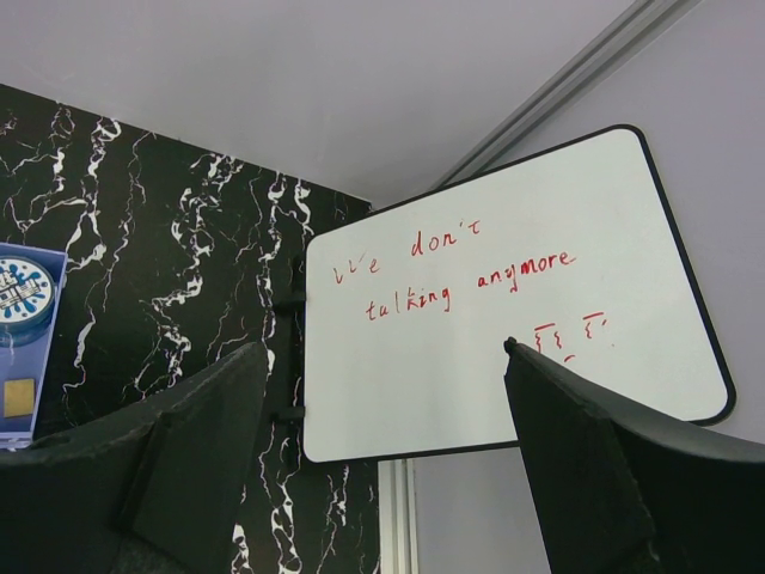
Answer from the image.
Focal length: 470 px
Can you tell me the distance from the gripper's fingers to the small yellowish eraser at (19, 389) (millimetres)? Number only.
437

